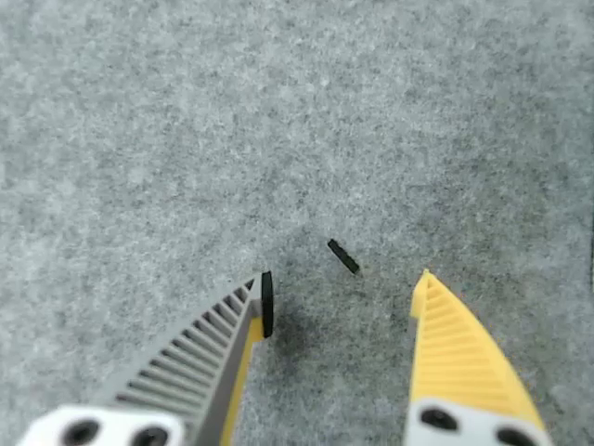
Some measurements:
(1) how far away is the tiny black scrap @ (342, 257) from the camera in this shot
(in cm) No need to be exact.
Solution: 13cm
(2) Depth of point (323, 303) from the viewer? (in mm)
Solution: 133mm
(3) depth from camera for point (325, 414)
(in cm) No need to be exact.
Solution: 13cm
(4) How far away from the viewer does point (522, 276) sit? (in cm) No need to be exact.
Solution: 14cm
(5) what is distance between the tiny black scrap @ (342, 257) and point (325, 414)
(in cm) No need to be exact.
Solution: 5cm
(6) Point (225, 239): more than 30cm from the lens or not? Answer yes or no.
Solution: no
